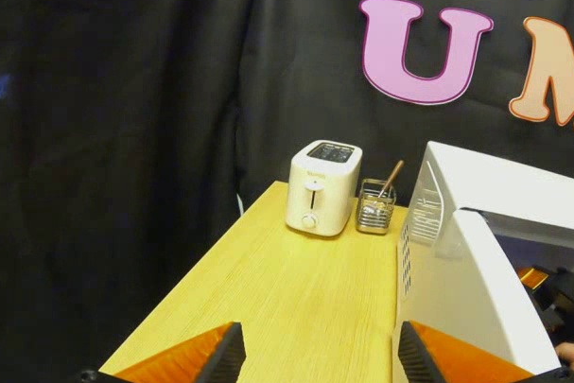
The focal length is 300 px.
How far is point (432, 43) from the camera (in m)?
0.59
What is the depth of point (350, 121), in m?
0.73
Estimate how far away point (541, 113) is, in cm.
55.8
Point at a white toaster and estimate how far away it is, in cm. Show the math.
Position in the image: (321, 182)
Opposite edges: (288, 180), (354, 194)
Size in pixels = sqrt((354 - 288)**2 + (194 - 180)**2) = 67 px
Physical size ~ 12.5 cm
Distance = focal length * physical size / size in pixels = 300 * 12.5 / 67 = 56.0 cm
